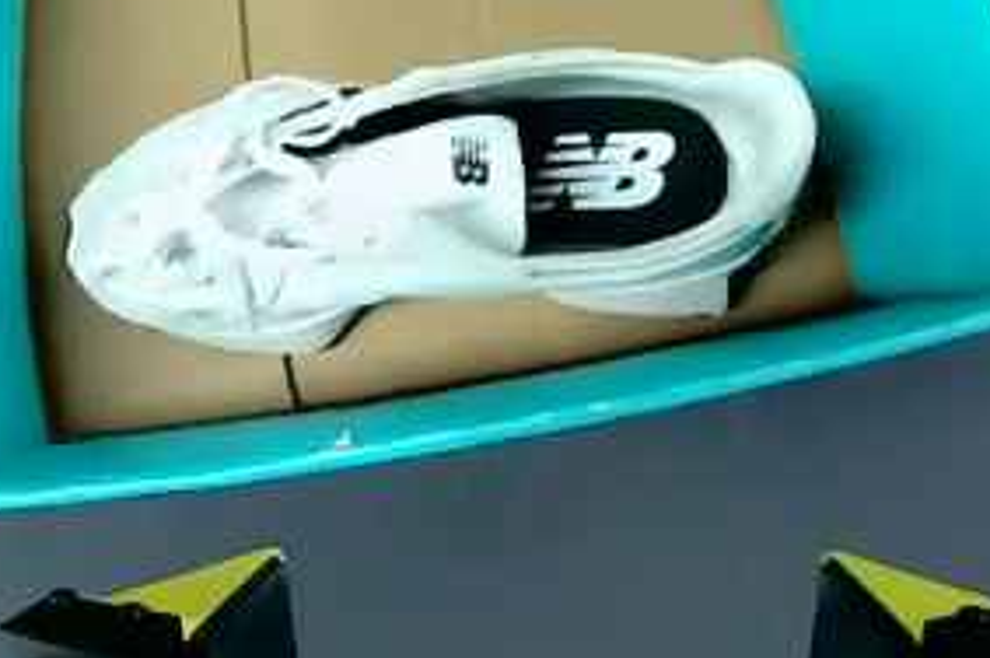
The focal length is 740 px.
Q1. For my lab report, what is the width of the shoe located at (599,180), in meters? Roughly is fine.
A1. roughly 0.07 meters

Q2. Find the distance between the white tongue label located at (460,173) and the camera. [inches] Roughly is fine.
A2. About 9 inches.

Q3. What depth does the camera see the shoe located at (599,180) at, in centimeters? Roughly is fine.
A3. Looks like 27 centimeters.

